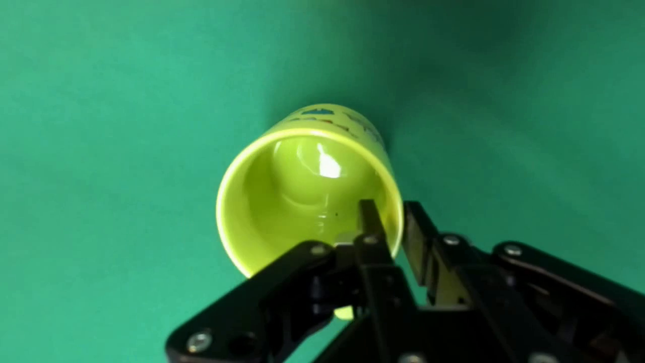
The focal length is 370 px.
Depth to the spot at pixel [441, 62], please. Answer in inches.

The depth is 9.3 inches.

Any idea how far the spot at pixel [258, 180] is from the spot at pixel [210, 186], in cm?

~6.1 centimeters

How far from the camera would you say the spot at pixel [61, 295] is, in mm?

I'd estimate 294 millimeters.

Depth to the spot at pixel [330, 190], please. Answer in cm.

Depth: 24.3 centimeters.

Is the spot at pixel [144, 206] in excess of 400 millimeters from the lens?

Nope.

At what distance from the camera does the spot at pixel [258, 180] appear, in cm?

The spot at pixel [258, 180] sits about 22.0 centimeters away.

